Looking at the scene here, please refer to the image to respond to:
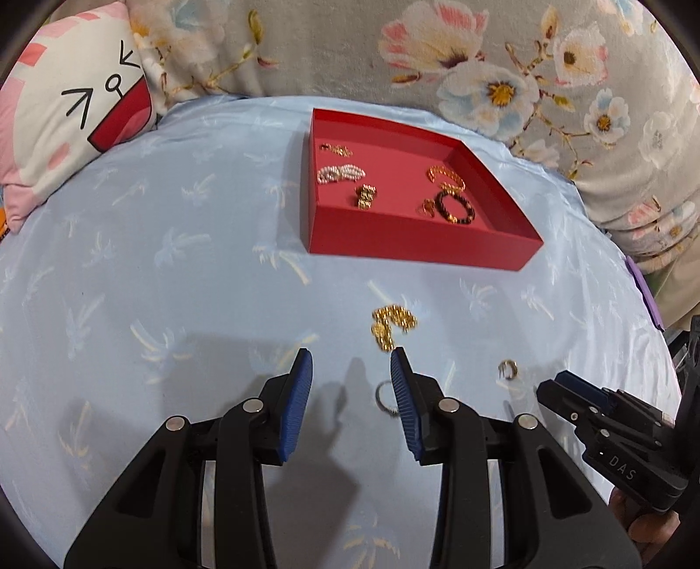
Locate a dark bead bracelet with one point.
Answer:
(455, 207)

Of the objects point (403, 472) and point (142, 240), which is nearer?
point (403, 472)

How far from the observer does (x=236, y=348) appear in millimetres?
151

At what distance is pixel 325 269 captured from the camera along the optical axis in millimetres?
206

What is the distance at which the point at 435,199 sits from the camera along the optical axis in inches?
12.26

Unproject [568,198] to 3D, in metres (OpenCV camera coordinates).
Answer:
(0.567, -0.222, 0.501)

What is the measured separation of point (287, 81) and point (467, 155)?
0.35 metres

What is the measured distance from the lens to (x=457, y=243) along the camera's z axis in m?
0.22

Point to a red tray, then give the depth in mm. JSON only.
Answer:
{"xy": [420, 252], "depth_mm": 224}

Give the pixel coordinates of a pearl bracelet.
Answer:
(340, 172)

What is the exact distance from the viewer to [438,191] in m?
0.33

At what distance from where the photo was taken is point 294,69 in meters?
0.36

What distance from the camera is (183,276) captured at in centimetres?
17.0

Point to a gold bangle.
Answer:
(445, 176)

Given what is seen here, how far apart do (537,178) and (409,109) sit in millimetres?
315

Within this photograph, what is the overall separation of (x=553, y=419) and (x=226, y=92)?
676mm

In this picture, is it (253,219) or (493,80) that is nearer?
(253,219)

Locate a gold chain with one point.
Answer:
[385, 326]

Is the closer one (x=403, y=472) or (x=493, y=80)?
(x=403, y=472)

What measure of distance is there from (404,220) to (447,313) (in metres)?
0.08

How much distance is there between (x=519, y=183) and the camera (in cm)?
41.4

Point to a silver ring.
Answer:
(384, 396)

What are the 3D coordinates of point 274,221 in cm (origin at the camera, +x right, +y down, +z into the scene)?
(-6.7, -5.5, 22.7)
